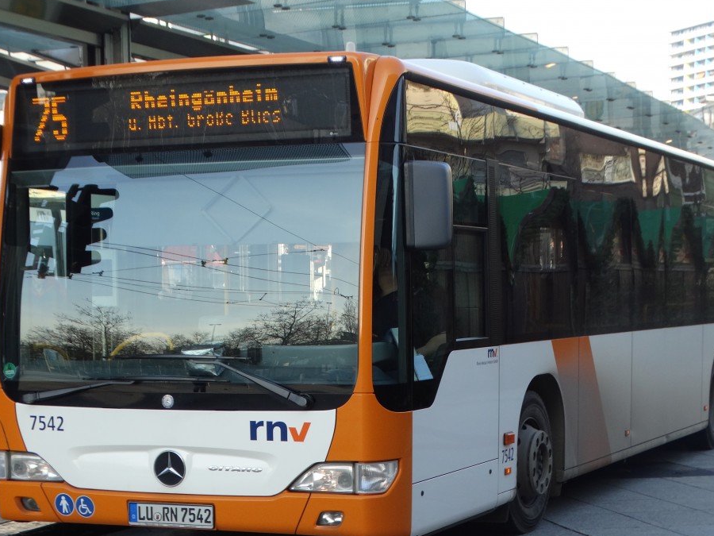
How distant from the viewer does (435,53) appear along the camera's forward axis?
13.6 metres

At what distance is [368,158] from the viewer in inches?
252

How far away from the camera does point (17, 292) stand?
686cm

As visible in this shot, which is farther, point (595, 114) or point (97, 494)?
point (595, 114)

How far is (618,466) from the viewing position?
12.0m

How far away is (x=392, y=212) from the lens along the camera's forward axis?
6.42 m

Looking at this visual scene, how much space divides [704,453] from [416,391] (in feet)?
23.6

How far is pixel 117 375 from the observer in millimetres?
6625

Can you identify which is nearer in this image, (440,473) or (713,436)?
(440,473)

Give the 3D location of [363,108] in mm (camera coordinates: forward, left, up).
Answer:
(6491, -36, 850)

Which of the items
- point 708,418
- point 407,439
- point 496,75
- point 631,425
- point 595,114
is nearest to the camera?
point 407,439

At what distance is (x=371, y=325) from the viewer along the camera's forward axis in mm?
6283

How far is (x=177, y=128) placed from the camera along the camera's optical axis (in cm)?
674

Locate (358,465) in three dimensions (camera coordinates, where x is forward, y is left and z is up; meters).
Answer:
(6.27, -0.01, -1.02)

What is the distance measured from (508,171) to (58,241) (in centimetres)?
294

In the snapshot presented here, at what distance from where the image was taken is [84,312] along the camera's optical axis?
21.9 feet

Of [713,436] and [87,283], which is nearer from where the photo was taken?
[87,283]

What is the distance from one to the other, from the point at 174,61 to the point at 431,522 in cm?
297

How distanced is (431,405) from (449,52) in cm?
785

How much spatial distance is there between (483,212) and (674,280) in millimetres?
4427

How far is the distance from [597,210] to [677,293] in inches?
90.5

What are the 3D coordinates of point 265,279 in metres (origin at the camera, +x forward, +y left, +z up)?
(6.39, 0.48, -0.06)

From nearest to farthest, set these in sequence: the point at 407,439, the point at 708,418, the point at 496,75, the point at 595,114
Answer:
1. the point at 407,439
2. the point at 496,75
3. the point at 708,418
4. the point at 595,114
